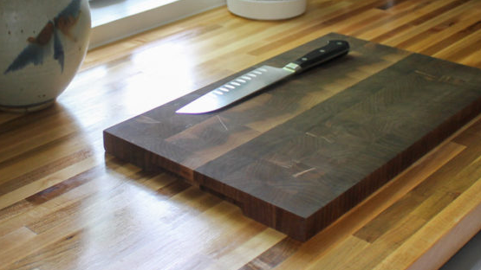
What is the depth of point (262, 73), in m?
0.998
